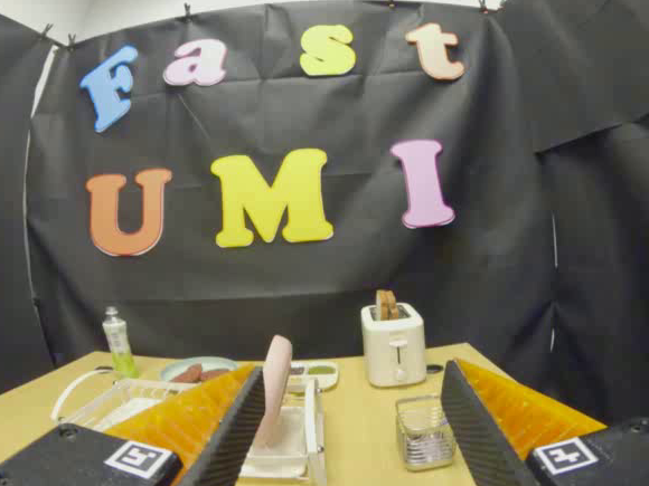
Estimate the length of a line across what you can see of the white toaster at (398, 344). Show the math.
Real size ~ 12.5 cm
Edges: (362, 347), (424, 342)
Size in the image = sqrt((424 - 362)**2 + (347 - 342)**2) = 62 px
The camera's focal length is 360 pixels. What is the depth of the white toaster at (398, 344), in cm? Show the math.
Depth = focal length * real size / size in the image = 360 * 12.5 / 62 = 72.6 cm
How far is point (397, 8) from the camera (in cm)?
112.6
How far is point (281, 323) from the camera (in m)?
0.981
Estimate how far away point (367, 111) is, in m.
1.078
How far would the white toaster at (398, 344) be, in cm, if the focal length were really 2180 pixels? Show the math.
Depth = focal length * real size / size in the image = 2180 * 12.5 / 62 = 439.5 cm
